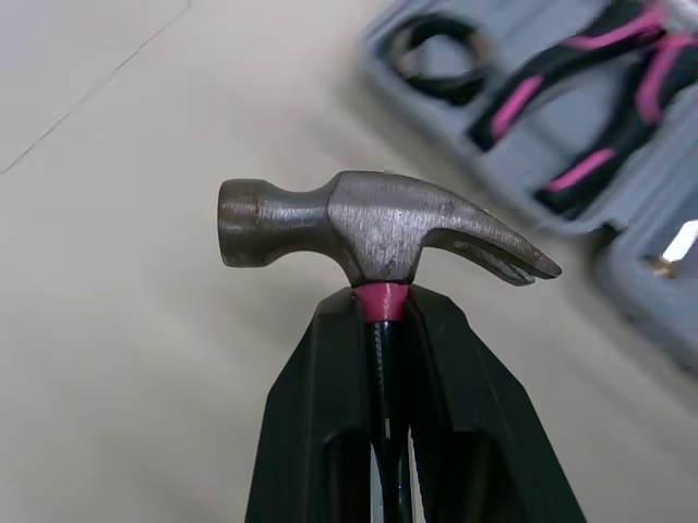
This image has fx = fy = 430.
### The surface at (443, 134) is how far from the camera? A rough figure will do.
6 in.

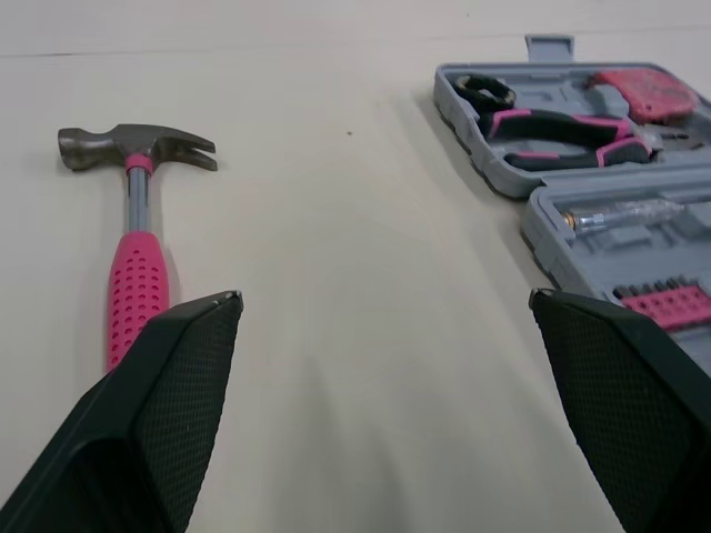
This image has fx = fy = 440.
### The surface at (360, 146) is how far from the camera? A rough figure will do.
10 in.

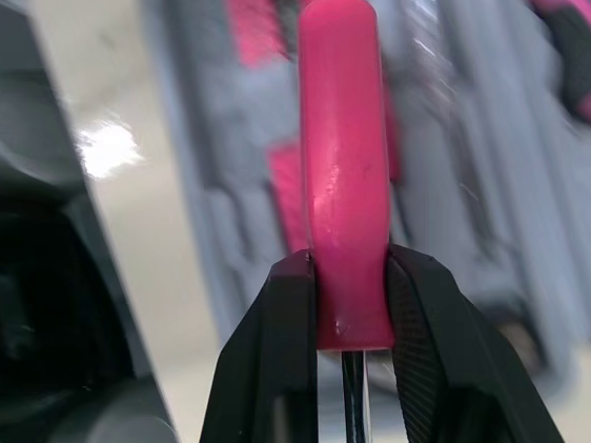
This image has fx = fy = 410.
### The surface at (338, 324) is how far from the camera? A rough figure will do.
3 in.

